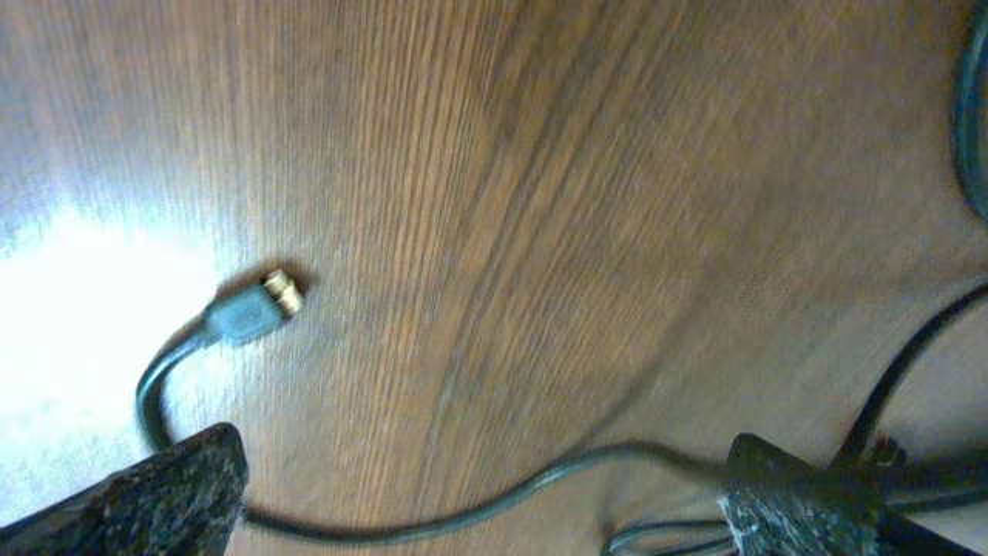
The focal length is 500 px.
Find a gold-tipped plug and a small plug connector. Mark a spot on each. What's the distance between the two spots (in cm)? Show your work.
Gold-tipped plug: pixel (280, 284), depth: about 14.8 cm
Small plug connector: pixel (244, 315), depth: about 14.8 cm
Gap across the image: about 1.4 cm
Depth gap = 14.8 - 14.8 = 0.0 cm
Straight-line distance = sqrt(gap across the image^2 + depth gap^2) = sqrt(1.4^2 + 0.0^2) = 1.4 cm
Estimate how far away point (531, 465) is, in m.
0.218
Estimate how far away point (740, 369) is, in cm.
19.7
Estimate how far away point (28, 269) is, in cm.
13.8
